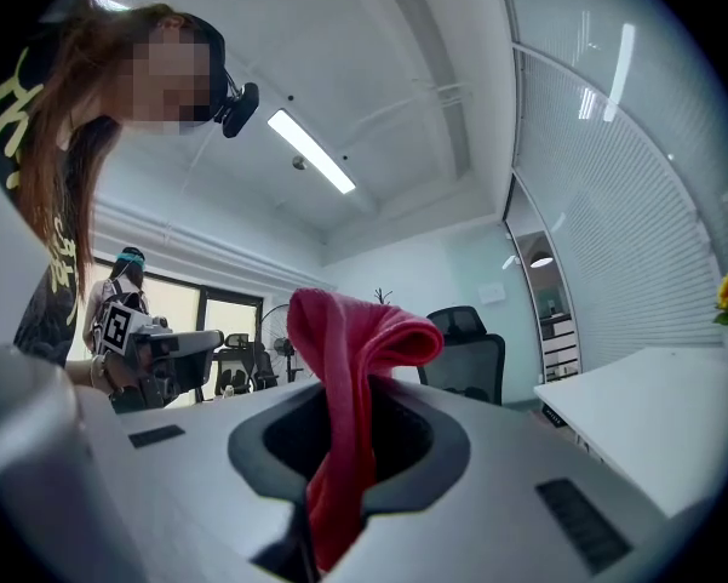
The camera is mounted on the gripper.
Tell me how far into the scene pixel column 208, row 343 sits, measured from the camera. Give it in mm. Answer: 204 millimetres
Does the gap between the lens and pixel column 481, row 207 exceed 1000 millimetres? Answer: yes
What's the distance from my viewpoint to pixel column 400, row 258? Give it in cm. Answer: 269.5 centimetres
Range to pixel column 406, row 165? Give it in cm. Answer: 239.1 centimetres
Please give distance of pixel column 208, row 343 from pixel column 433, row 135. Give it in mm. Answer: 2846 millimetres
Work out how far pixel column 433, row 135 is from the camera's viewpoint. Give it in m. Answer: 1.816 metres
